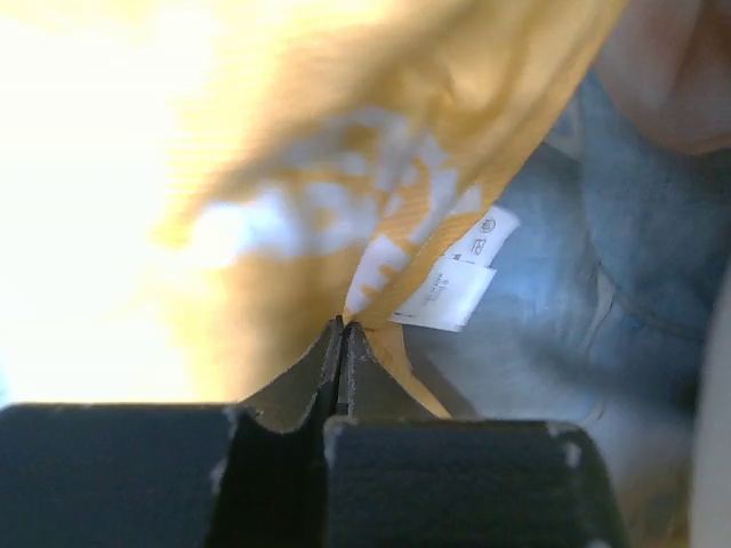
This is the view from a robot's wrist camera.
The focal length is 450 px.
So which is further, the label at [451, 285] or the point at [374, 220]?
label at [451, 285]
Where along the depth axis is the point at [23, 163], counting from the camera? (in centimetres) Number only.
12.3
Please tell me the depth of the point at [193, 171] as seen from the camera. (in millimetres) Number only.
128
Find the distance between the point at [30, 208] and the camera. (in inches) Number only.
5.0
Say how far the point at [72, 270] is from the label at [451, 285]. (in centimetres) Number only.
12.8
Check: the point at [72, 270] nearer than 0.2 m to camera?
yes
